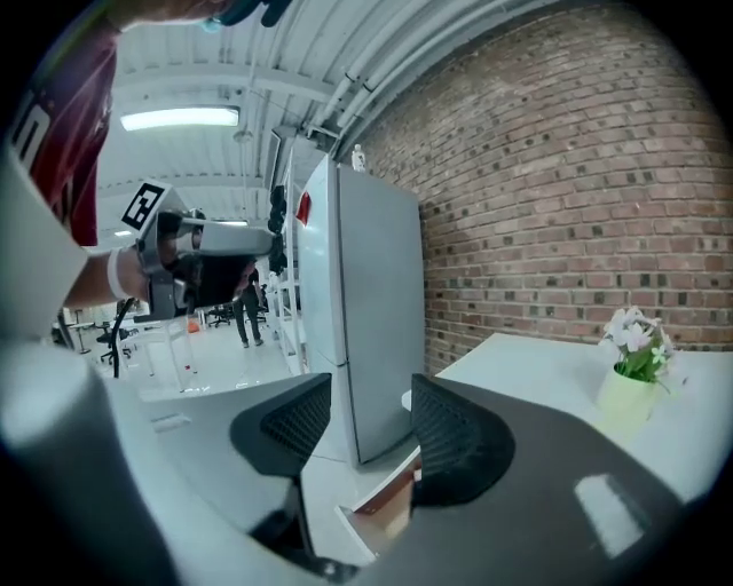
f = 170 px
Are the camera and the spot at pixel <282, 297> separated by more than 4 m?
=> no
